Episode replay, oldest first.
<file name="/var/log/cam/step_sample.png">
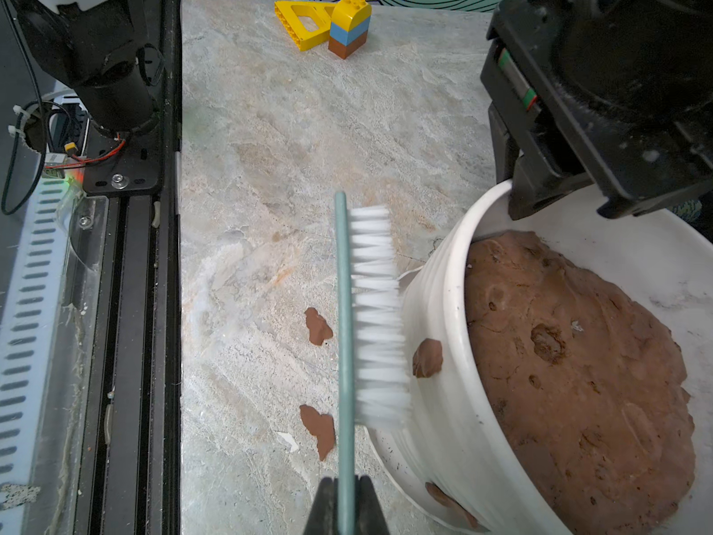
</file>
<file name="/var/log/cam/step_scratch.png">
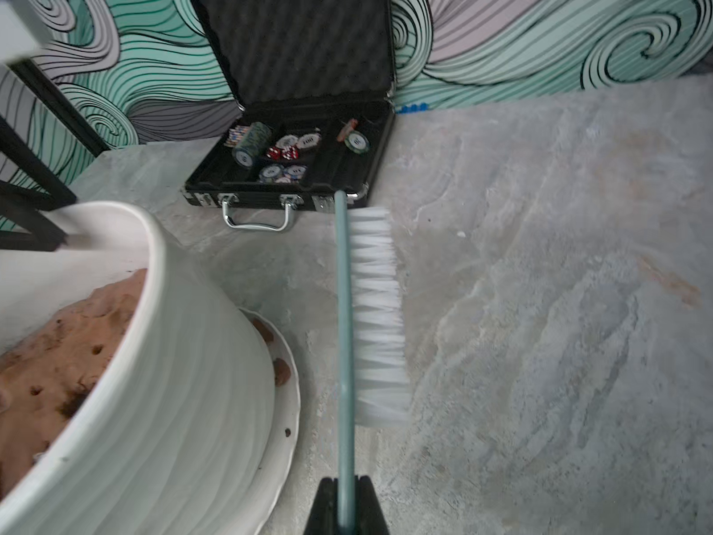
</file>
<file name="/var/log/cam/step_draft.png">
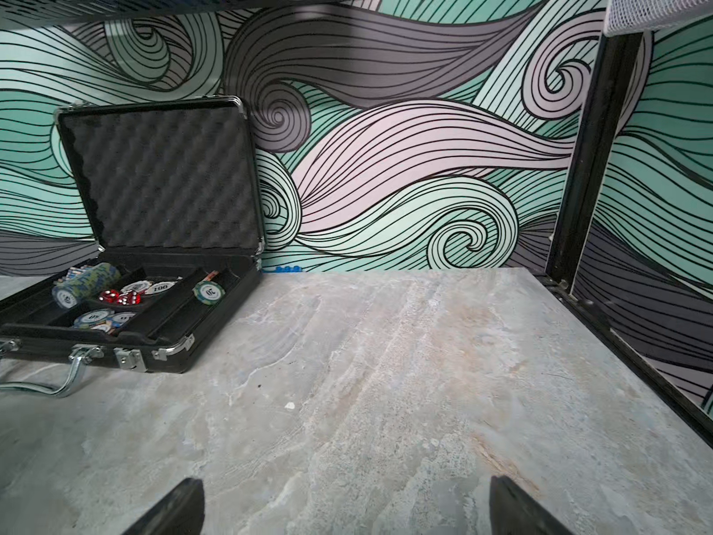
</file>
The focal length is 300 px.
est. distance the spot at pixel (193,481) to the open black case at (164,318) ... 301 mm
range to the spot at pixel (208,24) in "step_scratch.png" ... 450 mm
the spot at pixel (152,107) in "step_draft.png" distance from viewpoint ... 394 mm
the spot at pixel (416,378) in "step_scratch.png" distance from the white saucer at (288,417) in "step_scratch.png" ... 112 mm
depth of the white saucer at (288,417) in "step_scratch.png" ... 250 mm
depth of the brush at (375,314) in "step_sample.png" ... 96 mm
